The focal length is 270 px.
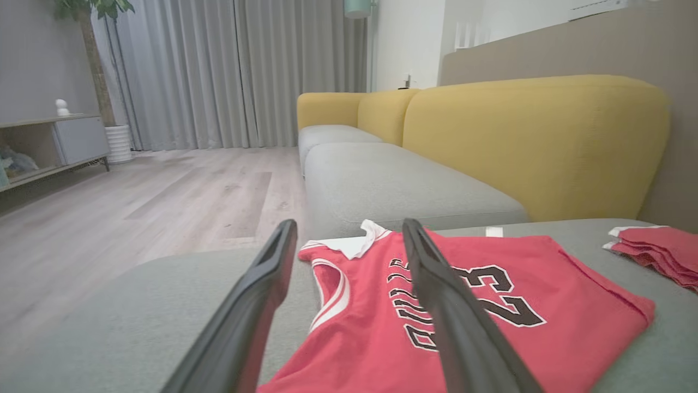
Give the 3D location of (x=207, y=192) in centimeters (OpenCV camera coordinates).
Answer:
(-95.9, -10.7, 179.0)

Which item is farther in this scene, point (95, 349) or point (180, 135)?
point (180, 135)

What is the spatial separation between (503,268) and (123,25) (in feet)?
13.466

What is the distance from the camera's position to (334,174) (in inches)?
36.45

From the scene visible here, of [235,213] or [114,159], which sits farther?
[114,159]

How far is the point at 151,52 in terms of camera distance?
9.367ft

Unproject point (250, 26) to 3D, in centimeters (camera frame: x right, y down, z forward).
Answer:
(-113.0, -208.7, 298.4)

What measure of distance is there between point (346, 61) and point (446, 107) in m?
2.617

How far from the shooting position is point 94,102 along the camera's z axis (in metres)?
2.425

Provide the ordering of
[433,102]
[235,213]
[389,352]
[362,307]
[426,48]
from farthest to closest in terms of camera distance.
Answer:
[426,48] > [235,213] > [433,102] > [362,307] > [389,352]

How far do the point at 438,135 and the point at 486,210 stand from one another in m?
0.666

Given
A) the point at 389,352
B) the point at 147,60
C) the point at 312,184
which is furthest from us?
the point at 147,60

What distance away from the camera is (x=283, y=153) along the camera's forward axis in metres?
3.033

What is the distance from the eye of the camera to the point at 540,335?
9.75 inches

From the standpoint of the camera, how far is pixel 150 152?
10.283 feet

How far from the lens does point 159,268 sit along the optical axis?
1.261ft

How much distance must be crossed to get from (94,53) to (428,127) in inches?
119.42

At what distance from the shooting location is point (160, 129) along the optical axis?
3.125 m

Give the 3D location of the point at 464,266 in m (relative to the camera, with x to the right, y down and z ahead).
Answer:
(0.150, 0.075, 0.346)

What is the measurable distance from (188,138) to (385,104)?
8.598ft

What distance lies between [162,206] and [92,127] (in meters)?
1.260

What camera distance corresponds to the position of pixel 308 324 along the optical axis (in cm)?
27.2
